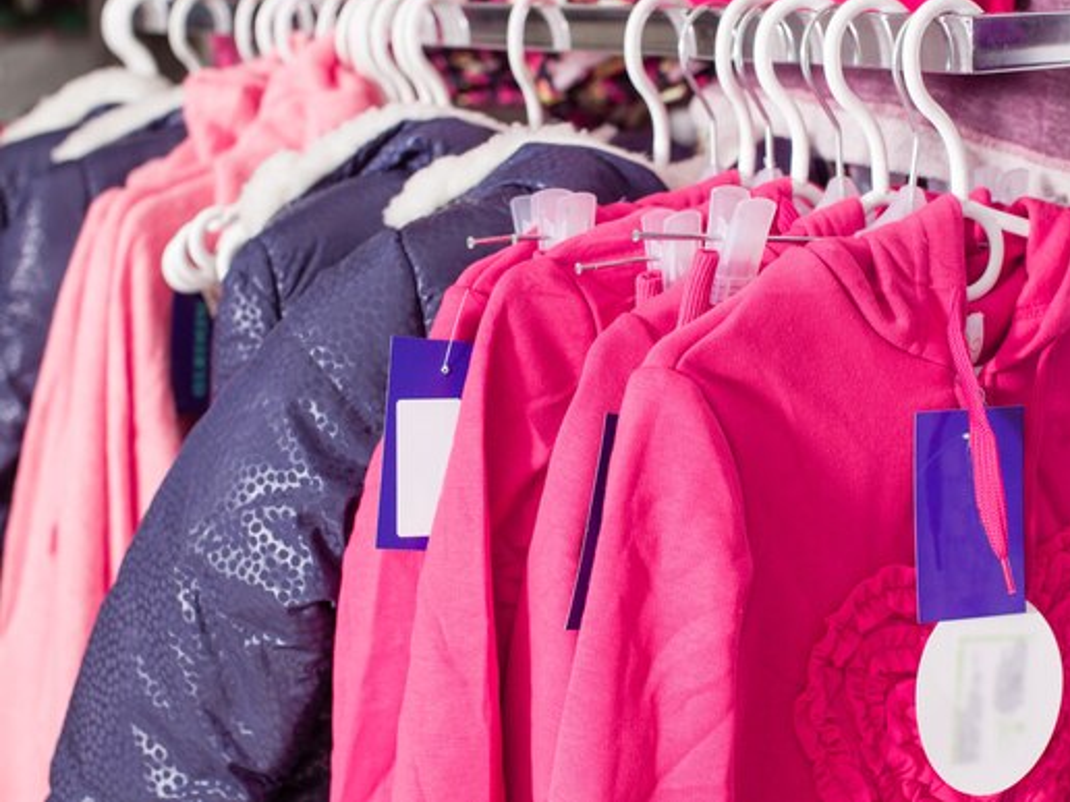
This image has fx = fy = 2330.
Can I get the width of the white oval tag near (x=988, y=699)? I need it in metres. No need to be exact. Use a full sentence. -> Measured across, the white oval tag near (x=988, y=699) comes to 0.06 metres.
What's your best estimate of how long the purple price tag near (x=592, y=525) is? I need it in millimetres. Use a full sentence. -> The real-world length of the purple price tag near (x=592, y=525) comes to approximately 87 millimetres.
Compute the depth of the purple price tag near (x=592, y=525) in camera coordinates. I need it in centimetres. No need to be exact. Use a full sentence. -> From where the picture was taken, the purple price tag near (x=592, y=525) is about 93 centimetres away.
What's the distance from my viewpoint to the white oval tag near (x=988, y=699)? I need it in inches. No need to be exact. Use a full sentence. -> Along the camera's viewing axis, the white oval tag near (x=988, y=699) is 39 inches out.
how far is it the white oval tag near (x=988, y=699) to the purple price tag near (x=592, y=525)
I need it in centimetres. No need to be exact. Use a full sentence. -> From the white oval tag near (x=988, y=699) to the purple price tag near (x=592, y=525) it is 20 centimetres.
